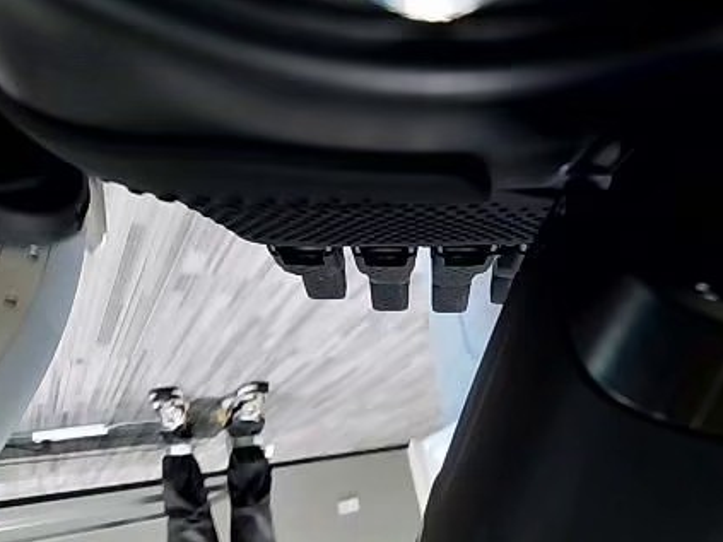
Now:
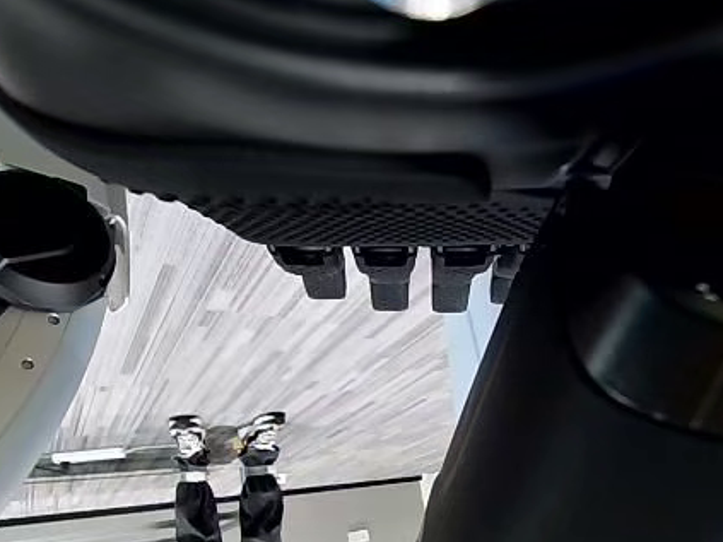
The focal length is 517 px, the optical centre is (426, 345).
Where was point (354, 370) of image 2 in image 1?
[336, 335]
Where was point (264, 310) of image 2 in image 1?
[239, 271]
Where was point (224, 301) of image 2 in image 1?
[198, 263]
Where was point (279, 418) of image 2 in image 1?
[262, 387]
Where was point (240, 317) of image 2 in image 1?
[215, 280]
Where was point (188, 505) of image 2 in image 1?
[176, 478]
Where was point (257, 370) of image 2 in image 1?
[237, 337]
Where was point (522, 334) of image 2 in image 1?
on the gripper
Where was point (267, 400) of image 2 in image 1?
[249, 370]
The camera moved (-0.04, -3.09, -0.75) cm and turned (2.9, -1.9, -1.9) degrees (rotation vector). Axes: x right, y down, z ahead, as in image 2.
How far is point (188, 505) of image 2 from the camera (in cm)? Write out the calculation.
Match in image 1: (176, 478)
Lens distortion: small
Corrected for the turn = (176, 478) rotated by (-2.9, 1.9, 1.9) degrees = (189, 496)
Disparity in y = 496 - 505 = -9 px, too small to triangulate
Estimated depth ≈ 165.2 cm
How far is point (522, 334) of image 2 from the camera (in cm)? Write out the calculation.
Match in image 1: it moves with the camera, so can't triangulate
Estimated depth ≈ 6.1 cm
